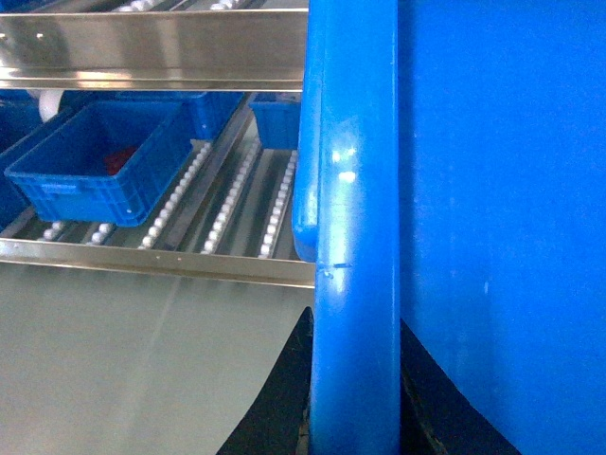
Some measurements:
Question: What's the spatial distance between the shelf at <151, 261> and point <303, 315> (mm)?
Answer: around 1101 millimeters

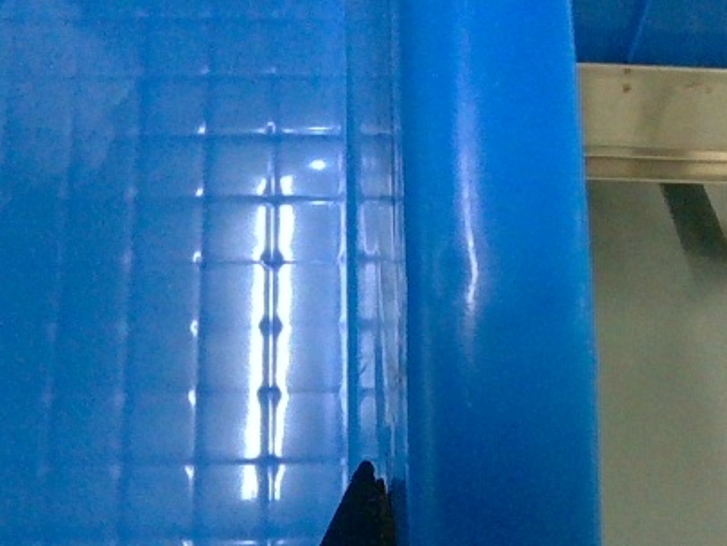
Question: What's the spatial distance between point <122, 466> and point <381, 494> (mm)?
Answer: around 141 millimeters

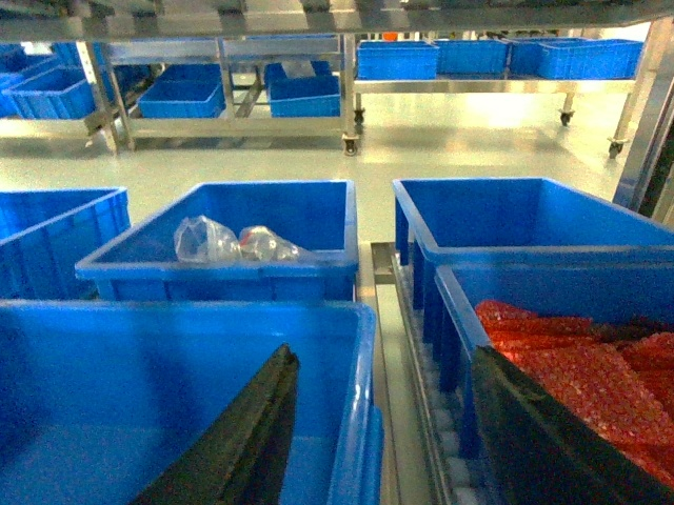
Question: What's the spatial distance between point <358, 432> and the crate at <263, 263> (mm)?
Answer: around 308 millimeters

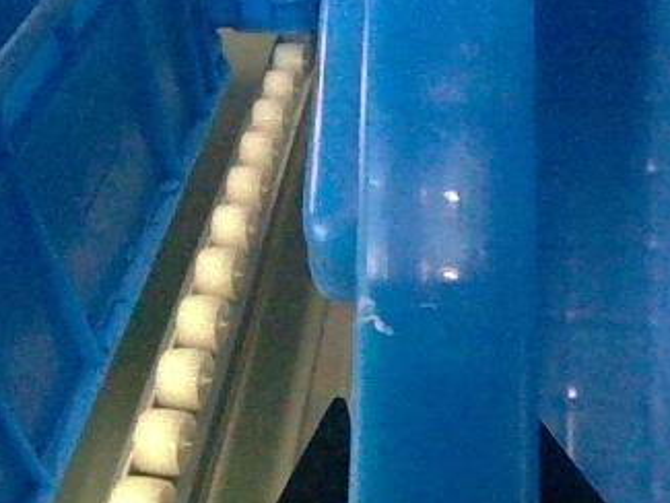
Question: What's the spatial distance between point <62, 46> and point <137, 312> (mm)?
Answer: around 167 millimeters

